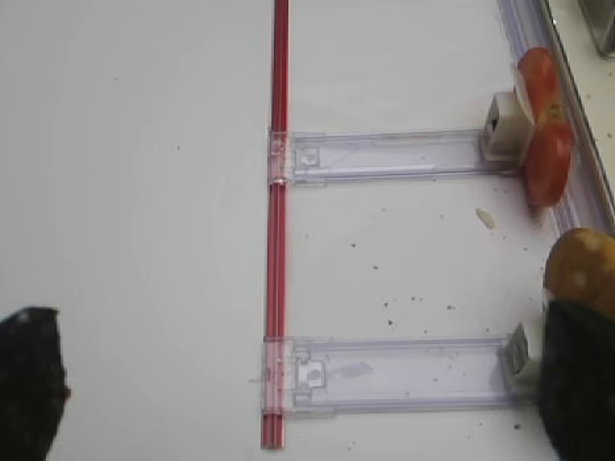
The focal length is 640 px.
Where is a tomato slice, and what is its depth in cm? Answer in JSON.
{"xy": [547, 161], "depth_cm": 34.4}
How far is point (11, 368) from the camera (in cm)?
10.1
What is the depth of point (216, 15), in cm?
49.3
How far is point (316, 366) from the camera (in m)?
0.34
